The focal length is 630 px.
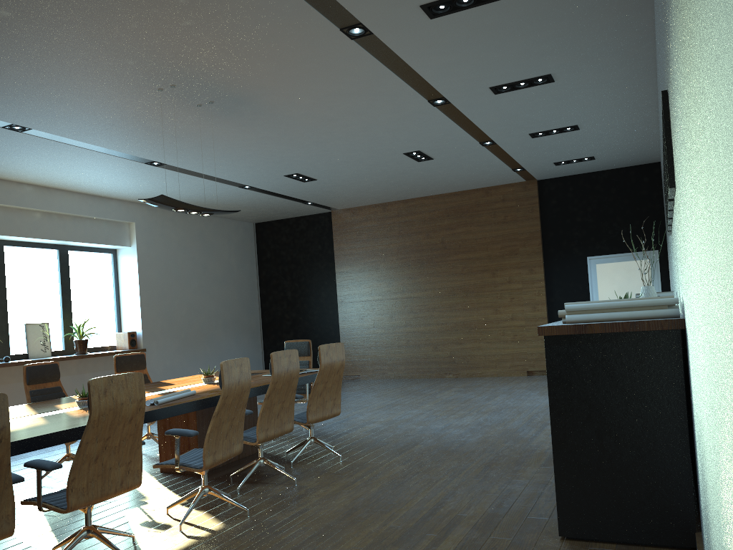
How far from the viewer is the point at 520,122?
817 centimetres

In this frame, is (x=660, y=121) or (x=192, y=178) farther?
(x=192, y=178)

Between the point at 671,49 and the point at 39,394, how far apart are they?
616cm

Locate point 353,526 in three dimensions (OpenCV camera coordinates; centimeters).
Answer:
(-9, 145, 414)

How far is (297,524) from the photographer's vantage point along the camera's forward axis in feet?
13.9

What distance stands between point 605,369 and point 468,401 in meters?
5.93

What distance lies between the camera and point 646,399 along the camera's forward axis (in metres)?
3.44

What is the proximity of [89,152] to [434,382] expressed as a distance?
7.14 m

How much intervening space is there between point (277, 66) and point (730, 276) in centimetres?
558

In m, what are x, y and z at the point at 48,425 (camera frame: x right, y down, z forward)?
(-2.08, 0.79, 4.14)

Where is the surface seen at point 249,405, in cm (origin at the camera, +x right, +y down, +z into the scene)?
(-123, 106, 664)

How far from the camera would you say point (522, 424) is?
23.8 ft

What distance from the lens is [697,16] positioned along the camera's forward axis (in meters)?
1.06

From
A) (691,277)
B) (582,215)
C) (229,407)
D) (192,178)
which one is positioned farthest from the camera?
(582,215)

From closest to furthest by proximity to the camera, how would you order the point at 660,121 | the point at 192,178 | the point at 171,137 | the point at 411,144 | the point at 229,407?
1. the point at 229,407
2. the point at 660,121
3. the point at 171,137
4. the point at 411,144
5. the point at 192,178

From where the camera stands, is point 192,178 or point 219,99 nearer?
point 219,99

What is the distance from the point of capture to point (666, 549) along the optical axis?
3.40 m

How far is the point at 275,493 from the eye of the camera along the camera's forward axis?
5.05 meters

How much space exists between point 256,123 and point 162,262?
5.44 meters

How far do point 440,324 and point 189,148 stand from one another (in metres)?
6.41

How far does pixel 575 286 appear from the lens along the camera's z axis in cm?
1182

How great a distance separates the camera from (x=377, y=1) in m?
4.76

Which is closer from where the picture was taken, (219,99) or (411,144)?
(219,99)
